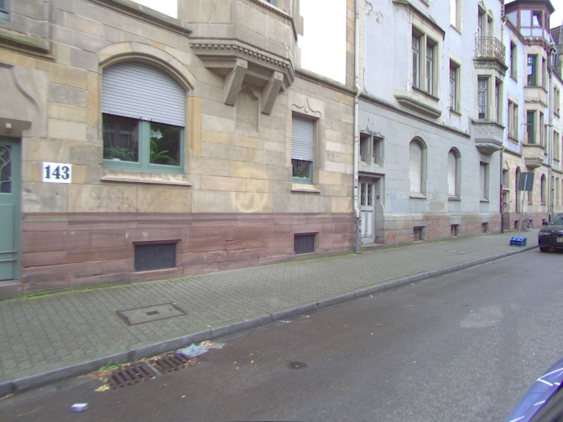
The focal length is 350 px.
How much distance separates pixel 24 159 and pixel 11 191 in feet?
1.73

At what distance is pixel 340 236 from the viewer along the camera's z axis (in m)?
9.99

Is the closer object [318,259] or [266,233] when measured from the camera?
[266,233]

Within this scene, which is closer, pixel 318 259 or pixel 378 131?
pixel 318 259

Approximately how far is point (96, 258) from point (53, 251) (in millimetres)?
635

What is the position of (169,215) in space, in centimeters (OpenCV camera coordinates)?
(-212, 7, 654)

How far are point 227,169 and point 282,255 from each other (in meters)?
2.47

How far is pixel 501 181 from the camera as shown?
1962 centimetres

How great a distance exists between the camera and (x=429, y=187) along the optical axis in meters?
14.2

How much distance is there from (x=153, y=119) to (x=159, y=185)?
48.3 inches

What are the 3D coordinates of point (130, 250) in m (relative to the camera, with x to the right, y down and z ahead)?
(-2.63, 0.67, 6.00)

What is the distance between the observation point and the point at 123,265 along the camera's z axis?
5932 mm

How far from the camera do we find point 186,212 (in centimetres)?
676

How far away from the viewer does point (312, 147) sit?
952cm

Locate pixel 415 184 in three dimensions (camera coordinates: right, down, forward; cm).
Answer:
(508, -98, 1348)

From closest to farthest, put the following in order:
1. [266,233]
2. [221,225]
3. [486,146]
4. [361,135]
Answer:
[221,225], [266,233], [361,135], [486,146]

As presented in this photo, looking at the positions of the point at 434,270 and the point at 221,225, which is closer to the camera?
the point at 221,225

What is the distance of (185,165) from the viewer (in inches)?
273

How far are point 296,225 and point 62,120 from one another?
17.7ft

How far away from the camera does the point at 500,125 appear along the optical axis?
1760cm

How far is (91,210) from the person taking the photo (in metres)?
5.61

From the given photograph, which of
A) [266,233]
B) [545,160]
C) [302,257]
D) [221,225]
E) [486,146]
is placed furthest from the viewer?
[545,160]

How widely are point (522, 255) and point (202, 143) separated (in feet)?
37.2
